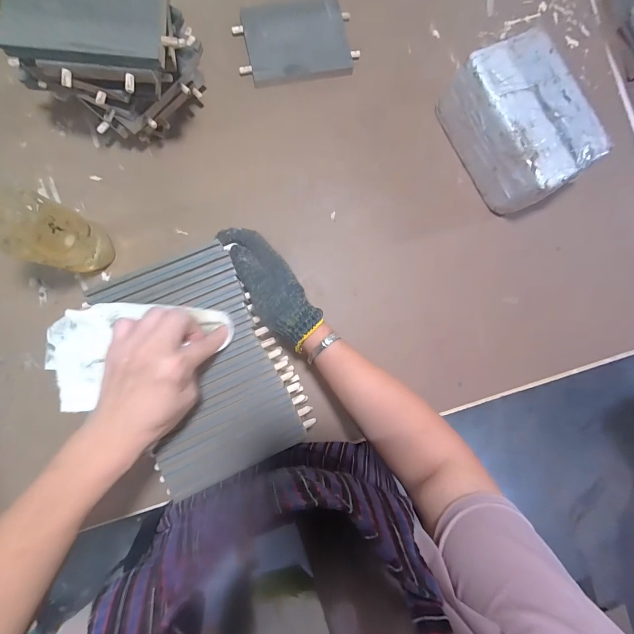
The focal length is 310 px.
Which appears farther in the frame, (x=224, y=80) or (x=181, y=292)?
(x=224, y=80)

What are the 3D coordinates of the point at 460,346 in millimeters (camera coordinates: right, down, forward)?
(226, 47, 489)

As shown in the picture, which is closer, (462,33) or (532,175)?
(532,175)

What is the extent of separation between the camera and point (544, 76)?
409 mm

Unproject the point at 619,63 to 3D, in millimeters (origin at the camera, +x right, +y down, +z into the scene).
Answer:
(546, -457, 558)

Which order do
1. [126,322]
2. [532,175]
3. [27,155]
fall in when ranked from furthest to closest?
[27,155] > [532,175] > [126,322]

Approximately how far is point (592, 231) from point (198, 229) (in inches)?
24.16

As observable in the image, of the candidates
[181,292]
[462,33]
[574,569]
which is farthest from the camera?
[574,569]

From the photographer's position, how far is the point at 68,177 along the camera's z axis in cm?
45.0

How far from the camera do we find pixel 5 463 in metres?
0.423

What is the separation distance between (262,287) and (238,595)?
25.7 centimetres

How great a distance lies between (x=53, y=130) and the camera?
0.447 m

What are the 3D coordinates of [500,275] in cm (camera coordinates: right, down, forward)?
(29.5, -6.7, 49.7)

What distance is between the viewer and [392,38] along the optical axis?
0.499 m

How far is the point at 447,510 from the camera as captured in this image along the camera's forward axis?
24.8cm

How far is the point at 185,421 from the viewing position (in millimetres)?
333

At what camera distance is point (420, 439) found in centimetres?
29.6

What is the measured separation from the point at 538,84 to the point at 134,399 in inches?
23.54

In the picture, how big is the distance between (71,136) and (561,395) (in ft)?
6.554

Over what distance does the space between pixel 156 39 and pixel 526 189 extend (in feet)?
1.549

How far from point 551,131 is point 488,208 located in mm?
117

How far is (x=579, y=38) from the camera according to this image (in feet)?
1.763

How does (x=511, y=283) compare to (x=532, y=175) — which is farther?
(x=511, y=283)
